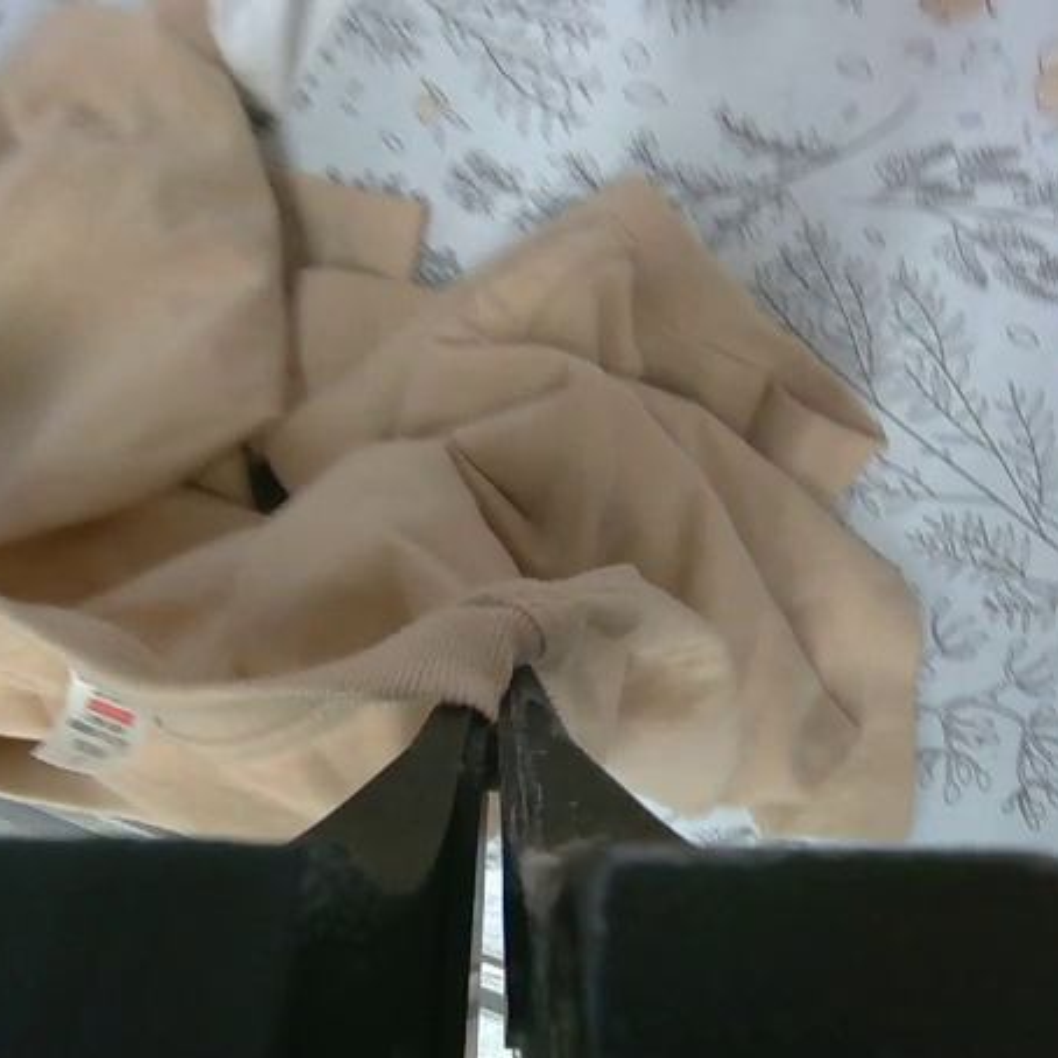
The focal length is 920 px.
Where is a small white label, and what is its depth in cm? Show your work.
Position in the image: (99, 732)
Endpoints: (61, 718), (130, 753)
Apparent size = √((130 − 61)² + (753 − 718)²) = 77 px
Real size ≈ 1.5 cm
Depth = focal length × real size / apparent size = 920 × 1.5 / 77 = 17.9 cm
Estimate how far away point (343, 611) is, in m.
0.178
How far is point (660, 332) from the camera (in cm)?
24.7
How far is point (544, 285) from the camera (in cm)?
23.4
